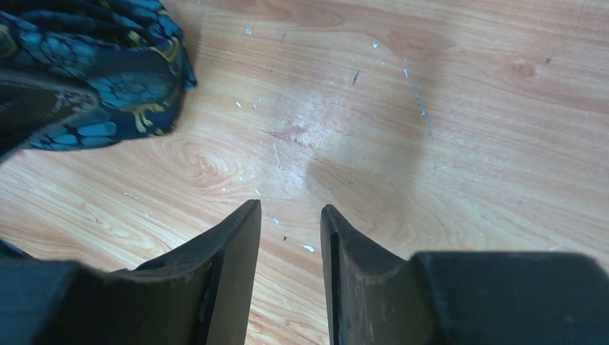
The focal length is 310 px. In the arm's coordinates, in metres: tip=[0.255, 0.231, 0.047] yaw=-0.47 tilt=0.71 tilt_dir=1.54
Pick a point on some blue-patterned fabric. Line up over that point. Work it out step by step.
Blue-patterned fabric: pixel (106, 42)
Where the gripper would land: (311, 188)
Gap right in the image ≈ -0.083 m
Gap up in the image ≈ 0.078 m
Image right, in the arm's axes = (cos(yaw), sin(yaw)) = (cos(-0.47), sin(-0.47)) = (0.892, -0.453)
Image up, in the arm's axes = (-sin(yaw), cos(yaw)) = (0.453, 0.892)
Move = gap right × image right + gap up × image up = -0.083 × (0.892, -0.453) + 0.078 × (0.453, 0.892) = (-0.039, 0.107) m
Target = tip + move = (0.255, 0.231) + (-0.039, 0.107) = (0.216, 0.338) m
Distance to move = √((-0.039)² + 0.107²) = 0.114 m
Lined up already (within 0.02 m)? 0.114 ≥ 0.02, so no
